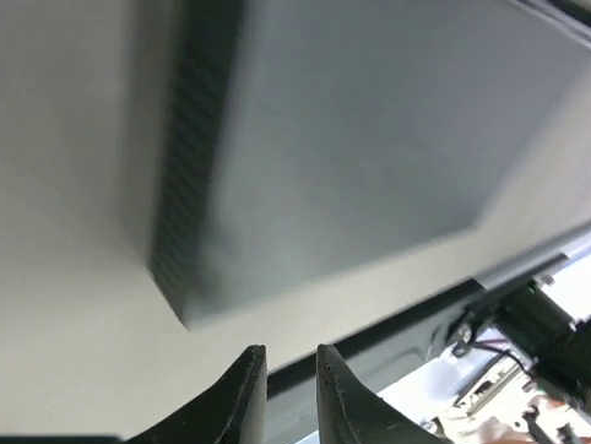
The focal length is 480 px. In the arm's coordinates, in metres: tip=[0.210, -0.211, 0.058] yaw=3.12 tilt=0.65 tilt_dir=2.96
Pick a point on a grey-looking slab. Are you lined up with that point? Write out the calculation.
Grey-looking slab: pixel (354, 147)
Where the gripper would land if lowered vertically: (250, 308)
Offset right in the image ~ 0.037 m
Offset up in the image ~ 0.050 m
Image right, in the arm's axes = (cos(yaw), sin(yaw)) = (cos(3.12), sin(3.12)) = (-1.000, 0.022)
Image up, in the arm's axes = (-sin(yaw), cos(yaw)) = (-0.022, -1.000)
Move = offset right * image right + offset up * image up = 0.037 * (-1.000, 0.022) + 0.050 * (-0.022, -1.000) = (-0.038, -0.049) m
Target = tip + move = (0.210, -0.211) + (-0.038, -0.049) = (0.172, -0.260) m
Distance to move = sqrt((-0.038)**2 + (-0.049)**2) = 0.062 m
Lined up (within 0.02 m)? 0.062 >= 0.02, so no
